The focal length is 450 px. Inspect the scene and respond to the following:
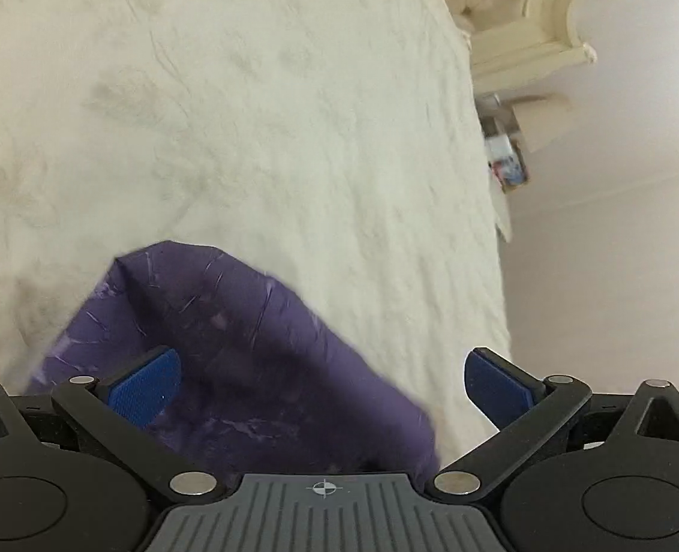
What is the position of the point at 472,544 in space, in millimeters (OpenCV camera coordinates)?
(18, 37, 51)

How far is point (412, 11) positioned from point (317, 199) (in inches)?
24.84

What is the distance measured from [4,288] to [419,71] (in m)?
0.80

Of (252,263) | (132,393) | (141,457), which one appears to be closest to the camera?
(141,457)

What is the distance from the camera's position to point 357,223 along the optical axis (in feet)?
1.70

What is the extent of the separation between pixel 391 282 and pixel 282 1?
375 mm

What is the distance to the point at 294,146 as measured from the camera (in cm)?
43.5

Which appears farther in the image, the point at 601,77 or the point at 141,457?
the point at 601,77

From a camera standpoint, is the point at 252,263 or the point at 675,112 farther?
the point at 675,112

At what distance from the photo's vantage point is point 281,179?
0.41m

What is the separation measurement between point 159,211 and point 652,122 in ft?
5.20

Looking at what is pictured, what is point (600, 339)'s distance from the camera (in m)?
1.47

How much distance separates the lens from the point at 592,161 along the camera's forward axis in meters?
1.38

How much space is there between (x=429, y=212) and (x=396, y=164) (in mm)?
115

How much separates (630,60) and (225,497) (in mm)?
1506

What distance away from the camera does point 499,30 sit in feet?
3.36

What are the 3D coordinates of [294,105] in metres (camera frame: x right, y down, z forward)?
(-0.048, -0.180, 0.446)

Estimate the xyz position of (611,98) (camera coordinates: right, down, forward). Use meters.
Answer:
(0.893, -0.562, 1.168)

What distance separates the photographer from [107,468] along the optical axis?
0.06 meters

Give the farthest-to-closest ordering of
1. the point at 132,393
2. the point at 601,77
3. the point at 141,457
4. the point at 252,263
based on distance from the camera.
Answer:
1. the point at 601,77
2. the point at 252,263
3. the point at 132,393
4. the point at 141,457

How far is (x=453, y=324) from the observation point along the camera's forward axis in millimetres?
703

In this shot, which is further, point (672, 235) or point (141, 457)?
point (672, 235)

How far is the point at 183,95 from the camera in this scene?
0.31 meters
